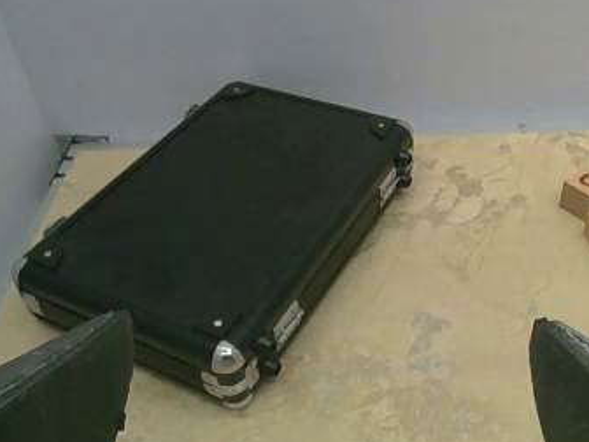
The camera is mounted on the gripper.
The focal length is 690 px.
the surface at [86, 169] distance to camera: 73 centimetres
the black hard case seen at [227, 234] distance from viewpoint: 53 centimetres
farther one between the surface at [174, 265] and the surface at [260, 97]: The surface at [260, 97]
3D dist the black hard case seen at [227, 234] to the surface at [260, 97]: 19 centimetres
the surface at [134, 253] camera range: 52 centimetres
